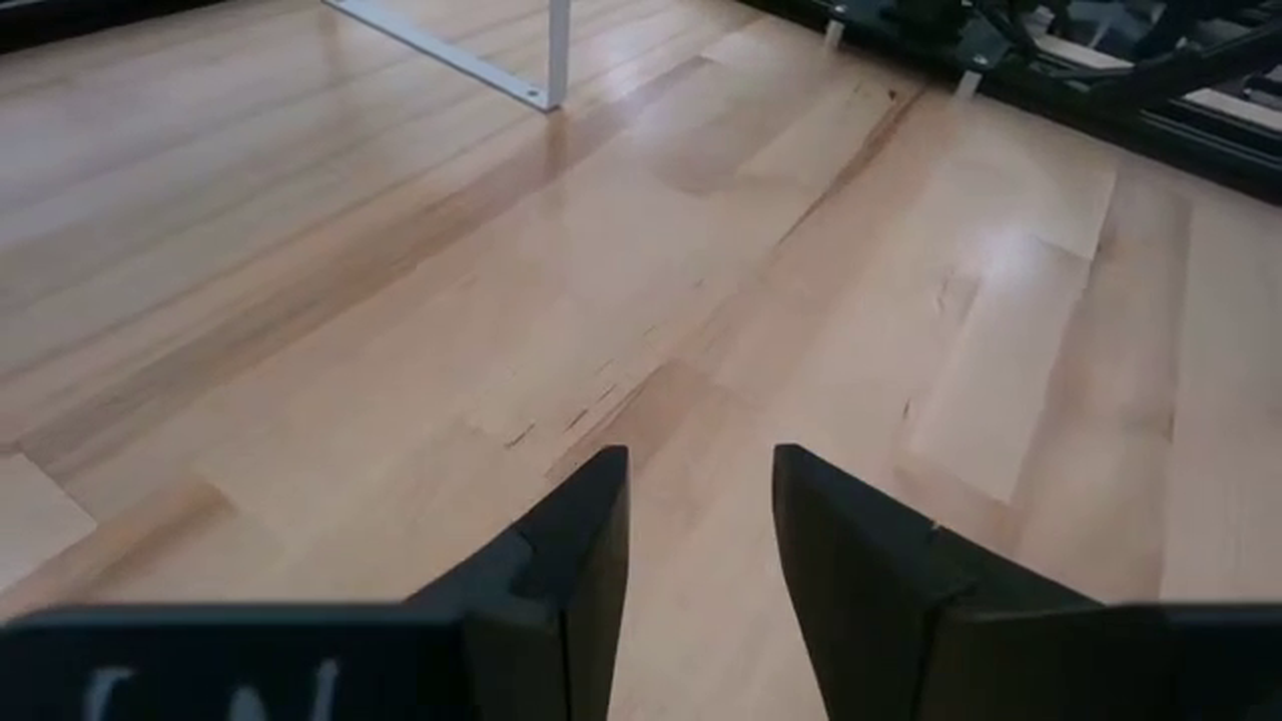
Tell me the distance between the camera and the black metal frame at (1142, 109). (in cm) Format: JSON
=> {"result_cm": 45.6}
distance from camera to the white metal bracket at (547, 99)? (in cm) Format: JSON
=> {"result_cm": 38.1}
